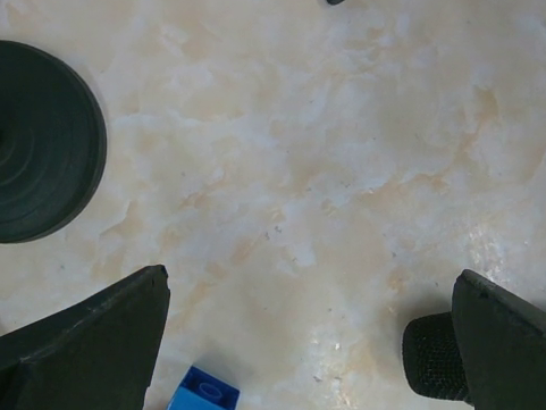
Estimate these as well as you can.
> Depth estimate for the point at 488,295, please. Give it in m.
Estimated at 0.115 meters.
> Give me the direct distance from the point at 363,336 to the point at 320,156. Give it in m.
Around 0.106 meters.
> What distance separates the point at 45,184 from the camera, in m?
Close to 0.267 meters.
